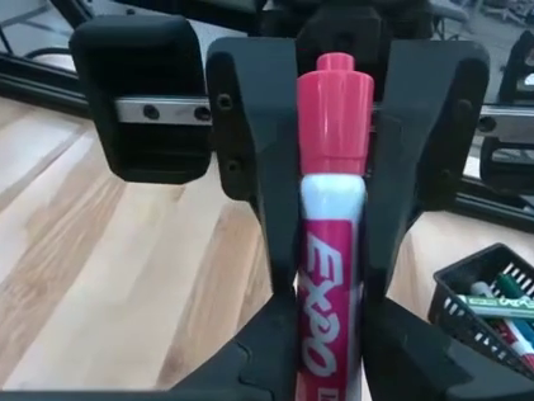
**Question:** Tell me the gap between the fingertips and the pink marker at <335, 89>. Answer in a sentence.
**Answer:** The pink marker at <335, 89> is located 5.3 cm from the end effector's fingertips.

